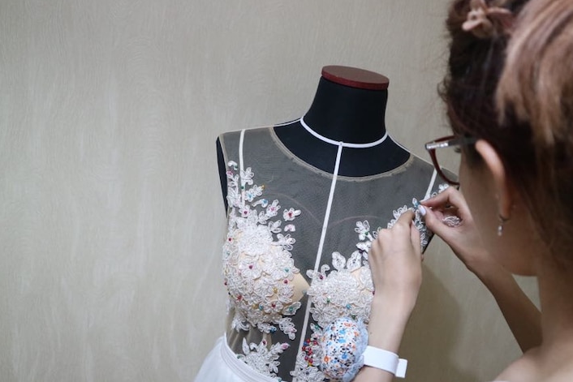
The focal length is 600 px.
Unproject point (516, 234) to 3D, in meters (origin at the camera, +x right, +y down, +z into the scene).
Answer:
(0.25, 0.05, 0.65)

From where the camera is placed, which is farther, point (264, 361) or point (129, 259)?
point (129, 259)

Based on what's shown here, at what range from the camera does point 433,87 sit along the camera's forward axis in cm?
175

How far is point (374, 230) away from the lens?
114cm

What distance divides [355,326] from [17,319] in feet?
3.98

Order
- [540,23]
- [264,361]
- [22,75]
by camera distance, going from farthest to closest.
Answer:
[22,75] > [264,361] > [540,23]

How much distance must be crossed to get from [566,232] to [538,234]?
1.2 inches

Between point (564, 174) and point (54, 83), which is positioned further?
point (54, 83)

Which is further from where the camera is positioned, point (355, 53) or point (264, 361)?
point (355, 53)

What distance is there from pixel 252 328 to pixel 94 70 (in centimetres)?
88

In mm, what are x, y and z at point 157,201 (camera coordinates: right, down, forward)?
(-371, 30, 1744)

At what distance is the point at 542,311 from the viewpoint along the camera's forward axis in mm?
668

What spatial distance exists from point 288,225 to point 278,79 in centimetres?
66

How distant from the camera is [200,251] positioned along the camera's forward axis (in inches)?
70.5

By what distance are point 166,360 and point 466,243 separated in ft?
3.77

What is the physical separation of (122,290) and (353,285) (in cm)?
93

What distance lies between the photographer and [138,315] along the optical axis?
71.4 inches

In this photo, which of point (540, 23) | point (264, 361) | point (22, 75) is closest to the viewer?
point (540, 23)

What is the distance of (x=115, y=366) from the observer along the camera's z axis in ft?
6.03

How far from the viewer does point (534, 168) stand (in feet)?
1.92

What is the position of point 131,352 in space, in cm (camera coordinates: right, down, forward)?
(-47, 49, 184)

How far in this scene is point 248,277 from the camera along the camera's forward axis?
1.10m

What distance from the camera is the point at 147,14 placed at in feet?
5.29
